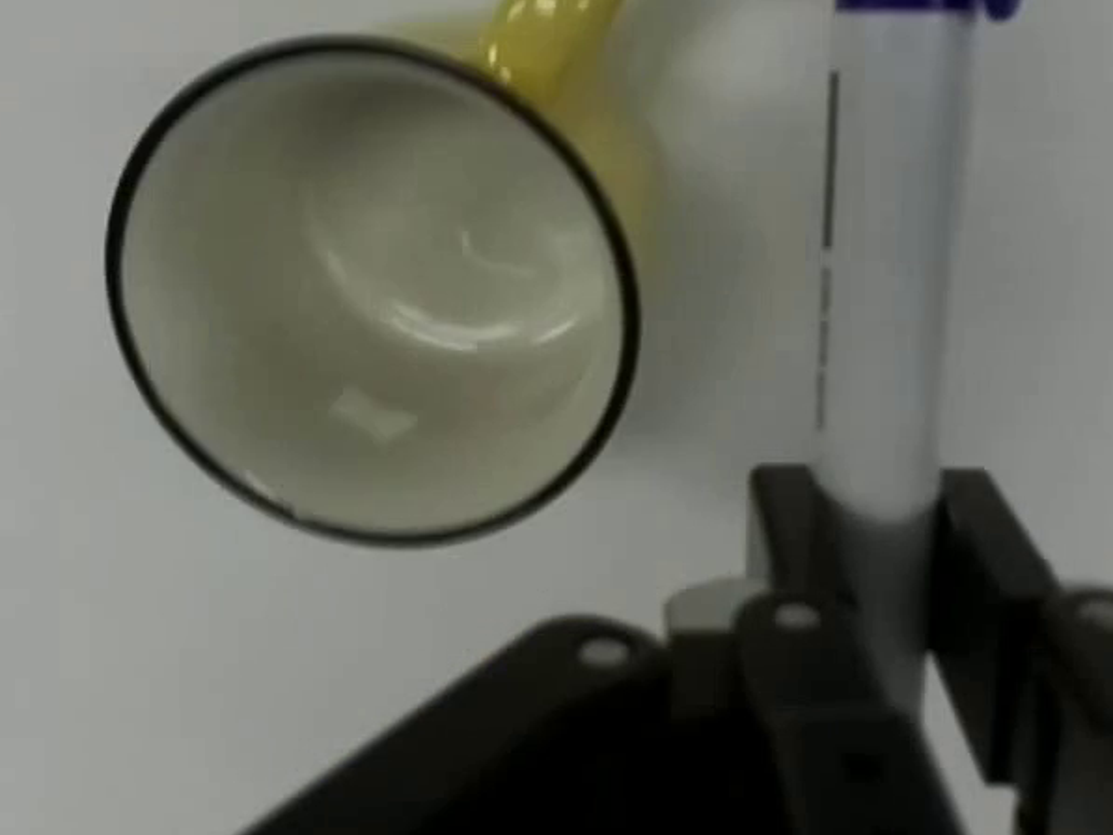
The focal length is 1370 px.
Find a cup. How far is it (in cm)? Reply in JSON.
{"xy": [381, 202], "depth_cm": 31.4}
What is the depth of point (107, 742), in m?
0.400
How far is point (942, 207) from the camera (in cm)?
14.9
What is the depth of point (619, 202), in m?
0.266
